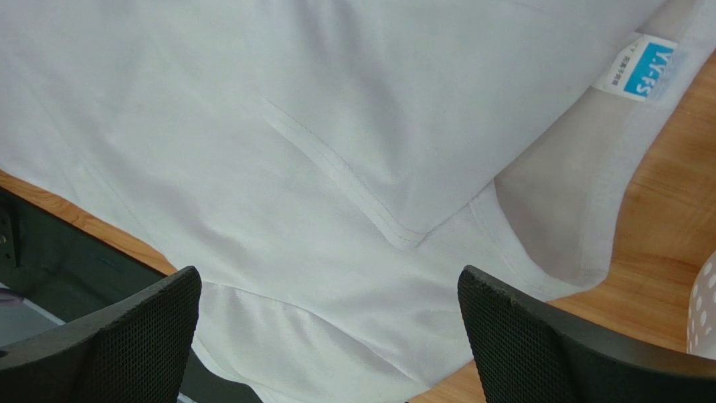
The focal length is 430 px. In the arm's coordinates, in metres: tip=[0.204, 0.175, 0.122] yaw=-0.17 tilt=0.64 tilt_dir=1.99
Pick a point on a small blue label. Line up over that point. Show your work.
Small blue label: pixel (656, 57)
Where the gripper would land: (408, 181)
Offset right in the image ≈ 0.103 m
Offset up in the image ≈ 0.065 m
Image right, in the arm's axes = (cos(yaw), sin(yaw)) = (cos(-0.17), sin(-0.17)) = (0.986, -0.169)
Image up, in the arm's axes = (-sin(yaw), cos(yaw)) = (0.169, 0.986)
Move = offset right · image right + offset up · image up = 0.103 · (0.986, -0.169) + 0.065 · (0.169, 0.986) = (0.113, 0.047) m
Goal = tip + move = (0.204, 0.175) + (0.113, 0.047) = (0.317, 0.222) m
Distance to move = √(0.113² + 0.047²) = 0.122 m
Lined up to begin with (within 0.02 m)? 0.122 ≥ 0.02, so no
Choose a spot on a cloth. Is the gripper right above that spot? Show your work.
Cloth: pixel (346, 135)
Where the gripper would land: (408, 181)
Offset right in the image ≈ -0.037 m
Offset up in the image ≈ 0.024 m
Image right, in the arm's axes = (cos(yaw), sin(yaw)) = (cos(-0.17), sin(-0.17)) = (0.986, -0.169)
Image up, in the arm's axes = (-sin(yaw), cos(yaw)) = (0.169, 0.986)
Move = offset right · image right + offset up · image up = -0.037 · (0.986, -0.169) + 0.024 · (0.169, 0.986) = (-0.032, 0.030) m
Goal = tip + move = (0.204, 0.175) + (-0.032, 0.030) = (0.172, 0.205) m
Distance to move = √((-0.032)² + 0.030²) = 0.044 m
Lined up (within 0.02 m)? 0.044 ≥ 0.02, so no
